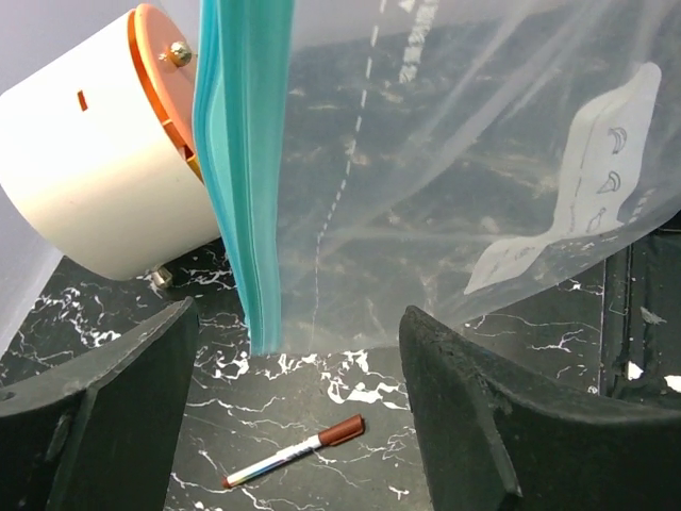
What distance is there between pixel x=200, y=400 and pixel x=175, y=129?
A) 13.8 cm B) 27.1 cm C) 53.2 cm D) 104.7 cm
B)
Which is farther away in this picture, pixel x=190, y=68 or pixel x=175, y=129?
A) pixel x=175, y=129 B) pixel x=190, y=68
B)
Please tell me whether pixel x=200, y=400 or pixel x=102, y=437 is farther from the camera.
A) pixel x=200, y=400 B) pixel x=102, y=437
A)
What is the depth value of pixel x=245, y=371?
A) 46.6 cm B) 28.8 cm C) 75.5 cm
A)
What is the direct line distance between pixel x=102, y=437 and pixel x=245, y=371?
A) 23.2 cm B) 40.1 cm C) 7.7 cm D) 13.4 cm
B)
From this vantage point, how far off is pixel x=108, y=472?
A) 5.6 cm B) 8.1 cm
B)
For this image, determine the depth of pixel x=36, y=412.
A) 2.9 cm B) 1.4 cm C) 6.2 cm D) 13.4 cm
C)
